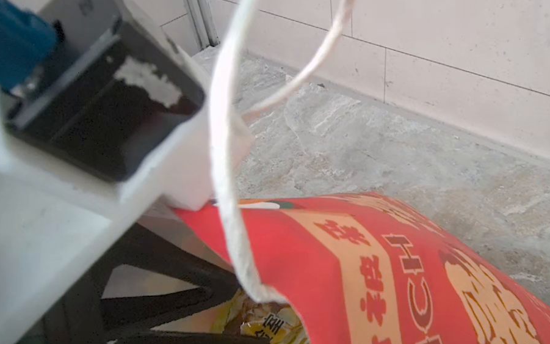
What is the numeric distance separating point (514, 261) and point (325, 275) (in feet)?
1.210

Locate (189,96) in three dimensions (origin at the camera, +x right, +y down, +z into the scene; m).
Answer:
(-0.020, -0.017, 0.109)

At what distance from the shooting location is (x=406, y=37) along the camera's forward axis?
0.549 metres

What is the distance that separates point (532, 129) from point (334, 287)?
502 mm

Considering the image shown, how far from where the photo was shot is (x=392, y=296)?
0.379 ft

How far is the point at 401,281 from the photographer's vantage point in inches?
4.79

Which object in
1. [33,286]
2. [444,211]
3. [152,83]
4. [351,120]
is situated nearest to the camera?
[152,83]

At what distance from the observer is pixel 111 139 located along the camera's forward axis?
0.368 ft

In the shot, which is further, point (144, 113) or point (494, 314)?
point (494, 314)

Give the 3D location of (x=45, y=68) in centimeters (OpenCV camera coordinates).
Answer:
(-5.1, -2.2, 10.8)

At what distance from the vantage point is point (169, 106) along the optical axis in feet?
0.358

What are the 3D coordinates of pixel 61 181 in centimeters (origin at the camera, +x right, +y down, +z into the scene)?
(-4.8, 0.2, 11.0)

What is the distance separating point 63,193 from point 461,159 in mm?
486

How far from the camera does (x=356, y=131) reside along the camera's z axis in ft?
1.900

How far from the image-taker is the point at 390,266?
0.124 m

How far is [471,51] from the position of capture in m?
0.489

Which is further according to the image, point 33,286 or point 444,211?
point 444,211

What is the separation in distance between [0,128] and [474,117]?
55.2 centimetres

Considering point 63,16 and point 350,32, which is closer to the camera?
point 63,16

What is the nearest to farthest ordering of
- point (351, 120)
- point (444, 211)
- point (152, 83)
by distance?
point (152, 83) → point (444, 211) → point (351, 120)

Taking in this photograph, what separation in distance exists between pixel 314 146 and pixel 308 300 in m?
0.481

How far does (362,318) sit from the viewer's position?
10.5 cm

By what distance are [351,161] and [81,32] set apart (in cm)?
45.9
